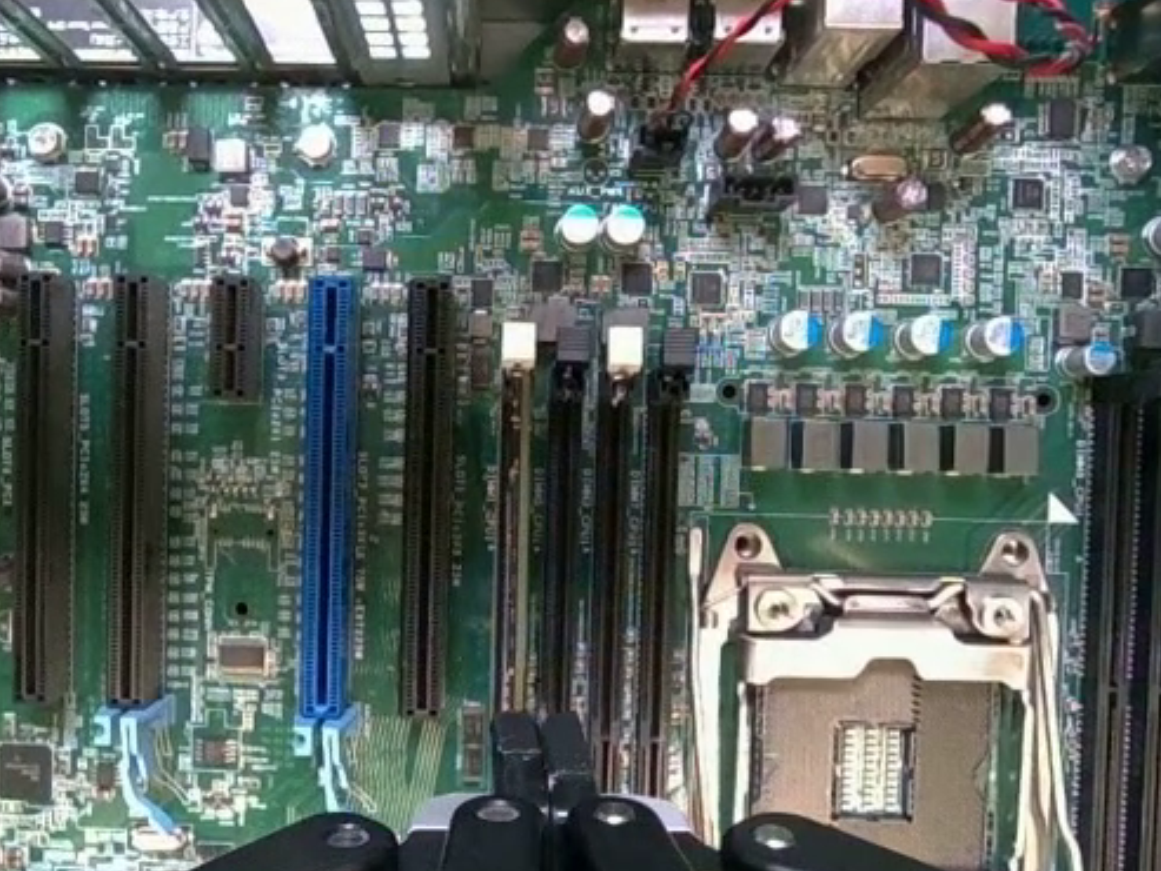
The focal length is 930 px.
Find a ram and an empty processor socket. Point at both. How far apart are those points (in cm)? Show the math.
Ram: pixel (519, 514), depth ≈ 19.4 cm
Empty processor socket: pixel (879, 730), depth ≈ 19.3 cm
Gap across the image ≈ 8.8 cm
Depth gap = 19.4 - 19.3 = 0.1 cm
Straight-line distance = √(gap across the image² + depth gap²) = √(8.8² + 0.1²) = 8.8 cm
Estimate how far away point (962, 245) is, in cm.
19.3
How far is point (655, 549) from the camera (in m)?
0.19
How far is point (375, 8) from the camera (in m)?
0.16
